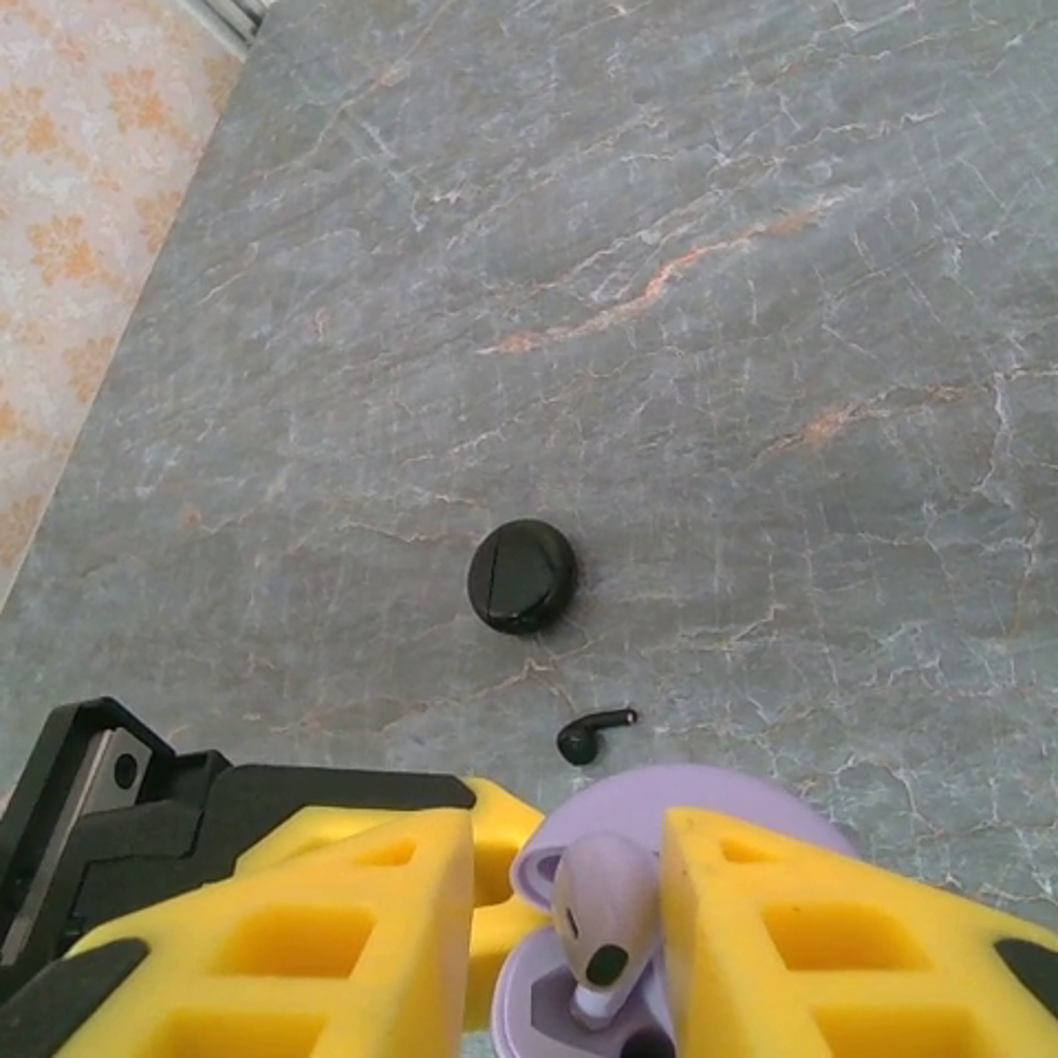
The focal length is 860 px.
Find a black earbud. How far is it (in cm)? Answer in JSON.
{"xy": [578, 739], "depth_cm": 32.9}
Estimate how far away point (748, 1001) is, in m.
0.057
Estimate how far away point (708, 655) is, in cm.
32.2
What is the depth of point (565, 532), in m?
0.374
